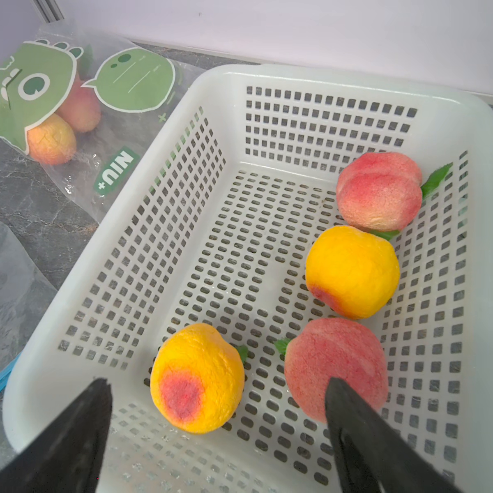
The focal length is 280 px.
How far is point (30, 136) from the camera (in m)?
0.37
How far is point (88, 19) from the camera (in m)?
0.62
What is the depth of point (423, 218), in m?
0.24
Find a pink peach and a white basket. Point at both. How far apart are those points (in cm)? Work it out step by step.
Pink peach: pixel (336, 367), depth ≈ 18.1 cm
White basket: pixel (40, 341), depth ≈ 18.9 cm
Offset across the image ≈ 19.9 cm
Depth offset = 18.9 − 18.1 = 0.8 cm
Straight-line distance = √(offset across the image² + depth offset²) = √(19.9² + 0.8²) = 19.9 cm
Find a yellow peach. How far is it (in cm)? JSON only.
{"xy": [196, 377], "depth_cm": 19.2}
